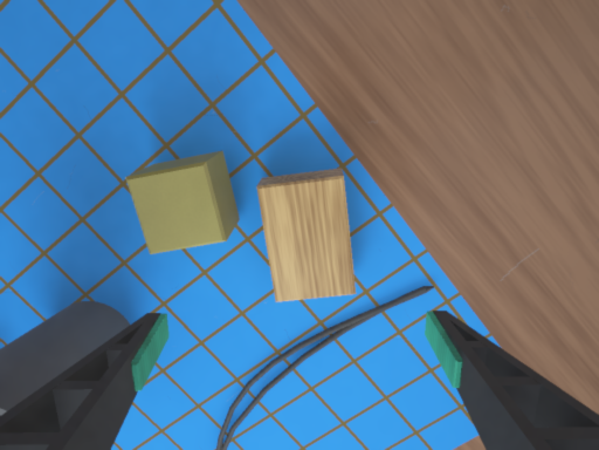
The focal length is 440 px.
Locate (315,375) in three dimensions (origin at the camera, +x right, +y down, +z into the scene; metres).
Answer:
(0.009, 0.086, 0.248)

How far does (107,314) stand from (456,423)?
20.7 centimetres

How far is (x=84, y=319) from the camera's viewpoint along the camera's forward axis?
219 mm

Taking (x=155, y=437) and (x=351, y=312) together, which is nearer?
(x=351, y=312)

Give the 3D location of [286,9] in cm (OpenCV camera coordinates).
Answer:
(-0.6, -9.5, 19.2)

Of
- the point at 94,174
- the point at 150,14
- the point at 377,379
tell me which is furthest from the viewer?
the point at 377,379

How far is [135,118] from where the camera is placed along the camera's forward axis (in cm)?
20.9

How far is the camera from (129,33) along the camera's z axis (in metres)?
0.198

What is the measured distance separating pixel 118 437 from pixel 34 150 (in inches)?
6.94

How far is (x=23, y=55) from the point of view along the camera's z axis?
0.203 metres

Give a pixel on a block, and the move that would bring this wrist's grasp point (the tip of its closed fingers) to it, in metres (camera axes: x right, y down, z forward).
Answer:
(184,202), offset (-0.048, -0.044, 0.030)

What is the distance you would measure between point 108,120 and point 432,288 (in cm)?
18.2

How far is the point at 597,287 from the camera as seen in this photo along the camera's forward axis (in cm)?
22.5

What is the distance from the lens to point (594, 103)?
19.8 centimetres

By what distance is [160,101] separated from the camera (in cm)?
20.6

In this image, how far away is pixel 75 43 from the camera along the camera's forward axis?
0.656 ft

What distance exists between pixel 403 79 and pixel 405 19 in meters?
0.025

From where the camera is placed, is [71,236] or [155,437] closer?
[71,236]
